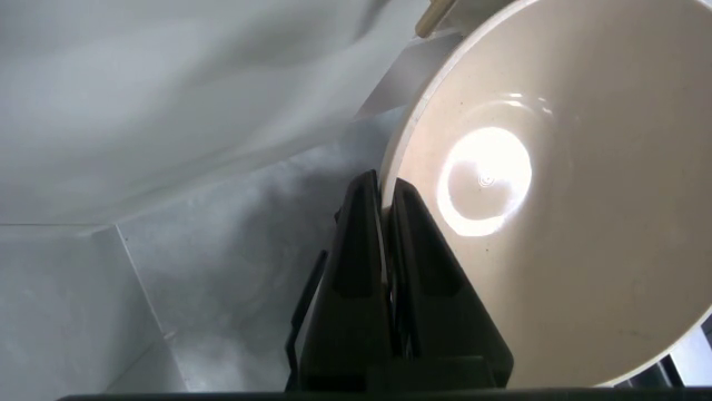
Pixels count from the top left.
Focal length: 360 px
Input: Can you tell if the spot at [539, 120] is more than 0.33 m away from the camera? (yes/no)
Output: no
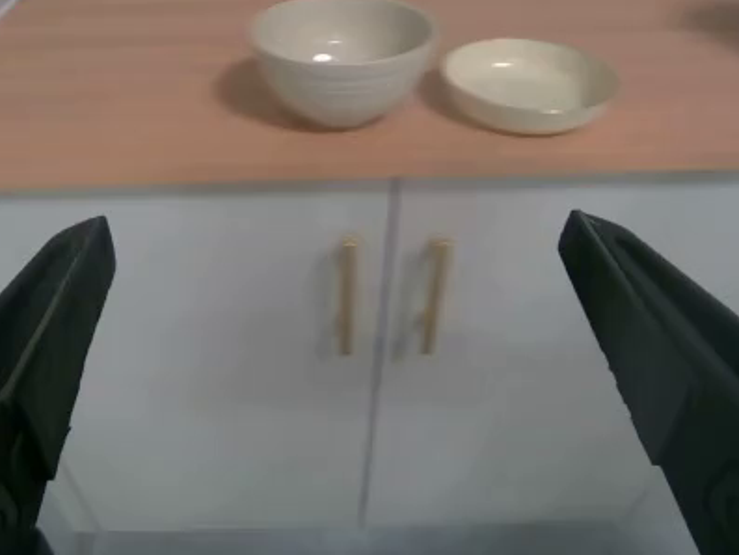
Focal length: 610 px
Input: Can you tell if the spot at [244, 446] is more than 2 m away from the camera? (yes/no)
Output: no
